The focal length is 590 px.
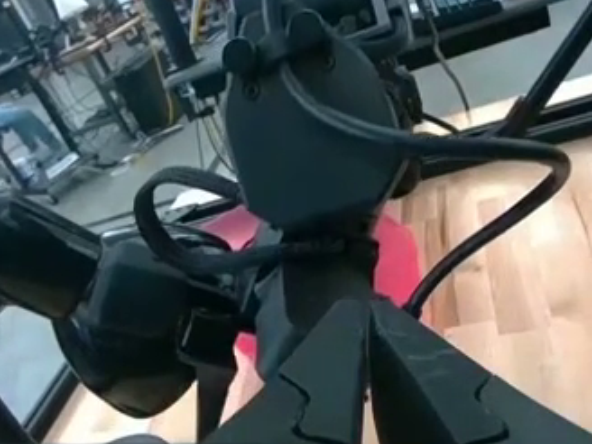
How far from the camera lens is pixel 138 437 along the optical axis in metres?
0.552

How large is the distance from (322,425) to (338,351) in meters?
0.021

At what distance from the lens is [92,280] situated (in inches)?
12.94

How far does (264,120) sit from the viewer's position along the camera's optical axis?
0.721ft

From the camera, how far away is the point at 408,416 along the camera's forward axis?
7.5cm

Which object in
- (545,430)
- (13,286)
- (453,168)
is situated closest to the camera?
(545,430)

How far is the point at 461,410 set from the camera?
65 millimetres

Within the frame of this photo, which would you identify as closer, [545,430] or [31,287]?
[545,430]

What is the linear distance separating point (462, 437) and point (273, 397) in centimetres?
2.2

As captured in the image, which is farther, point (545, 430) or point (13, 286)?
point (13, 286)

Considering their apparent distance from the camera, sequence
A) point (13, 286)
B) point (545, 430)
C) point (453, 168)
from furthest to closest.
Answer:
point (453, 168), point (13, 286), point (545, 430)

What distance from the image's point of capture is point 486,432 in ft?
0.196

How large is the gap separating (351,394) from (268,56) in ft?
0.557

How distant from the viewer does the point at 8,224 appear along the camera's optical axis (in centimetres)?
30.9

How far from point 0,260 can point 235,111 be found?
0.167 meters

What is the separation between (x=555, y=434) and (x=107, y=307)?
0.284 metres

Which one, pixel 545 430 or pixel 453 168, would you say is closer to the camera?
pixel 545 430

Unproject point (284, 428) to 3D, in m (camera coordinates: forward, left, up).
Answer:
(0.061, 0.001, -0.022)

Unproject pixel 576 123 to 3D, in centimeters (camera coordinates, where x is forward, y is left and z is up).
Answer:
(71.6, -35.0, 12.3)

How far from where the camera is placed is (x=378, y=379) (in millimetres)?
90

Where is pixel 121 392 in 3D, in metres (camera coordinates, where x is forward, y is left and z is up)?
(0.324, 0.096, -0.094)

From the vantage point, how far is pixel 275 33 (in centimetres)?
21.7

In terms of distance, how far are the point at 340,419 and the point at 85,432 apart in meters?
0.602
